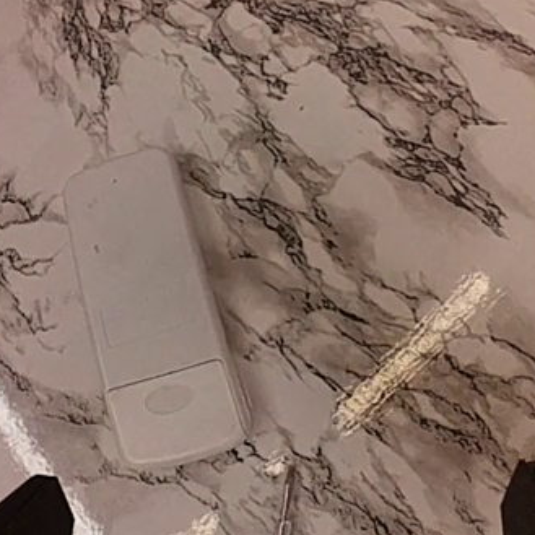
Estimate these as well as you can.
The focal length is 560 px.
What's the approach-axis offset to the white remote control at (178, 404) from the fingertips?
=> 92 mm
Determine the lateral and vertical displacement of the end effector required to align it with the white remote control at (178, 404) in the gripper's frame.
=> left: 40 mm, down: 65 mm
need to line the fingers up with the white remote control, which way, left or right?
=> left
